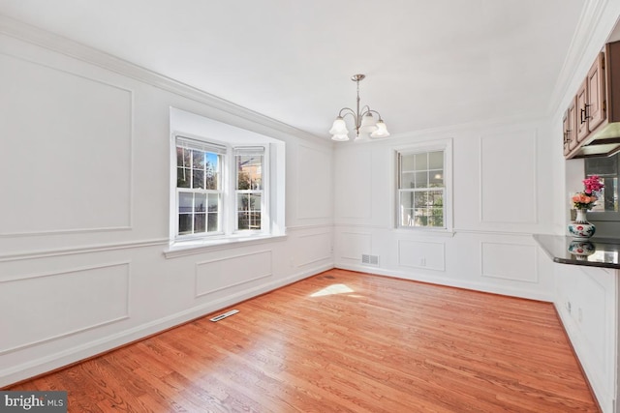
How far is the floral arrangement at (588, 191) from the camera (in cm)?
228.5
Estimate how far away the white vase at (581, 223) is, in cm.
233.4
